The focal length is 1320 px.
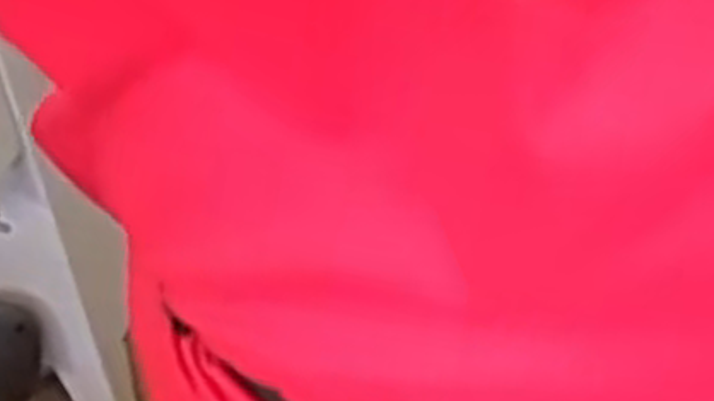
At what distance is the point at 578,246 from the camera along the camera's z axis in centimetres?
24.7

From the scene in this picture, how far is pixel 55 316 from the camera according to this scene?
1.67m

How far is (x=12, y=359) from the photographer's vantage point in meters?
1.60

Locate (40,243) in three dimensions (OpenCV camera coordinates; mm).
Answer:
(-364, 50, 1569)

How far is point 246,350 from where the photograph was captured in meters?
0.36

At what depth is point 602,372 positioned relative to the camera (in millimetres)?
292

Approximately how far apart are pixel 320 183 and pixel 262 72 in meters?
0.03

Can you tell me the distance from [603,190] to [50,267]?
4.679ft

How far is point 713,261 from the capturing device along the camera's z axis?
0.24 meters

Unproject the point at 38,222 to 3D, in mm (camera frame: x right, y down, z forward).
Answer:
(-364, 26, 1560)

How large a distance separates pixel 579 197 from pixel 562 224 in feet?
0.03

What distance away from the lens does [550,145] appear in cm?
22.5

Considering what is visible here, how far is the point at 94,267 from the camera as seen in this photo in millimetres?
1705

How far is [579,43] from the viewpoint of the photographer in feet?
0.68

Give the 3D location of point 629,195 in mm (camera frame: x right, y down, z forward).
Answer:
(48, -1, 229)
